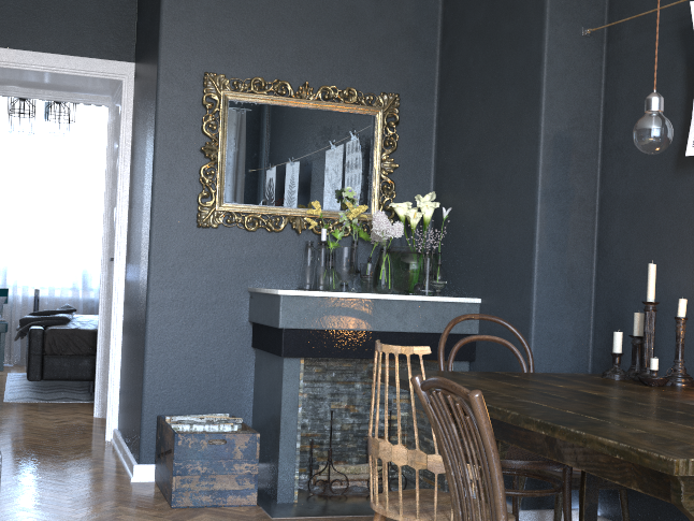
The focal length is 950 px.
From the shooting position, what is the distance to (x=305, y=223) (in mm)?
4871

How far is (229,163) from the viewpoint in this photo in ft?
15.6

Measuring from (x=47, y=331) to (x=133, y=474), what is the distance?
10.1 feet

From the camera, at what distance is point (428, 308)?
14.7 ft

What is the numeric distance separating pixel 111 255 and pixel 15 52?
5.30ft

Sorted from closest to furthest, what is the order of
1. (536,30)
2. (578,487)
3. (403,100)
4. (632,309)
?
(578,487) < (632,309) < (536,30) < (403,100)

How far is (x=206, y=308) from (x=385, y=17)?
1.80 metres

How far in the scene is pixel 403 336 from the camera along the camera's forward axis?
445 cm

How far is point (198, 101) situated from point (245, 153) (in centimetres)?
34

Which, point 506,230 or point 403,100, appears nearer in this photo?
point 506,230

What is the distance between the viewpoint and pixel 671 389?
10.0ft

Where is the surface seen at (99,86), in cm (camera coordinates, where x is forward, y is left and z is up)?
(625, 163, 114)

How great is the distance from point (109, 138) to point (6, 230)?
3675 mm

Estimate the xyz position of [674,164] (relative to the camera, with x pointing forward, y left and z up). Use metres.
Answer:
(3.73, -1.27, 0.37)

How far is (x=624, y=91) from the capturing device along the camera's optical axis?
4.06m

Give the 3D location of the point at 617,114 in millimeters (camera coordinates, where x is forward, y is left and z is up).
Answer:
(4108, -1153, 623)

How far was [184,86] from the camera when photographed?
4.72m

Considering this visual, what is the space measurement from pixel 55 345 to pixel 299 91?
11.6 ft

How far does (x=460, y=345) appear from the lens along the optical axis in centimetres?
360

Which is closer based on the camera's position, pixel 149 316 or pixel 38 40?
pixel 149 316

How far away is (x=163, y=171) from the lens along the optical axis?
4.68 metres

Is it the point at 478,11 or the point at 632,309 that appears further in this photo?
the point at 478,11

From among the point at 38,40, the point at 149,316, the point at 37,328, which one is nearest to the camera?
the point at 149,316
